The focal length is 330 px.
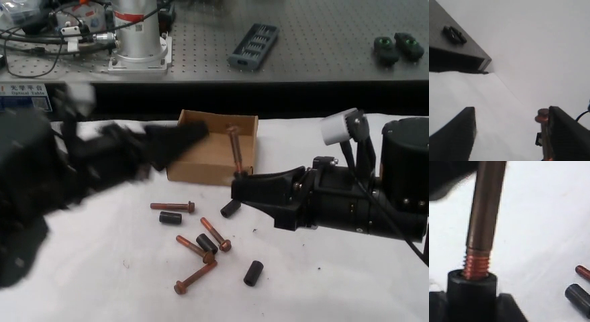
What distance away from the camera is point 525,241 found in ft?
1.441

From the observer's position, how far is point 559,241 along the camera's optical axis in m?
0.417

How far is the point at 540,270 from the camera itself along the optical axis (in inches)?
15.41

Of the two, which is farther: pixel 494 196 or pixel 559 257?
pixel 559 257

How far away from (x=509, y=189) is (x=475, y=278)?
455mm

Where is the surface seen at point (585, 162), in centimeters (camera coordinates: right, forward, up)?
(11.7, 52.4, 12.3)

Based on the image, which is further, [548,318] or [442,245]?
[442,245]

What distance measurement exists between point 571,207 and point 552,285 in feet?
0.432

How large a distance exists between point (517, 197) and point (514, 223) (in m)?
0.065

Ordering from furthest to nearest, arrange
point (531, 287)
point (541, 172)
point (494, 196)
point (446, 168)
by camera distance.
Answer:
point (541, 172) > point (531, 287) > point (446, 168) > point (494, 196)

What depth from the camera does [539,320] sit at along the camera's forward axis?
342 mm

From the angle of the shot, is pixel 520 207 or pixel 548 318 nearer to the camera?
pixel 548 318

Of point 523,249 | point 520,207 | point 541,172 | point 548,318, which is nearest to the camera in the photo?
point 548,318

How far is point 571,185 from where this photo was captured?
1.620ft

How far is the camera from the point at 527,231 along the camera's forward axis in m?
0.453

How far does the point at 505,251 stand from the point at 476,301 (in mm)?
335

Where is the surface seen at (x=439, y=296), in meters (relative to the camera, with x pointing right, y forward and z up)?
(-0.024, 0.111, -0.019)

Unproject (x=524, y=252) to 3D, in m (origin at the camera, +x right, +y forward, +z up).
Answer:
(0.019, 0.424, -0.014)

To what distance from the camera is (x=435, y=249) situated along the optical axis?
19.74 inches

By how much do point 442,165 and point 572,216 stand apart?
27.0 cm

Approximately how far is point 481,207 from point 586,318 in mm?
251

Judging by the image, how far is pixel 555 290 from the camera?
36.3 cm

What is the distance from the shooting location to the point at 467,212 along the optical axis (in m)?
0.548
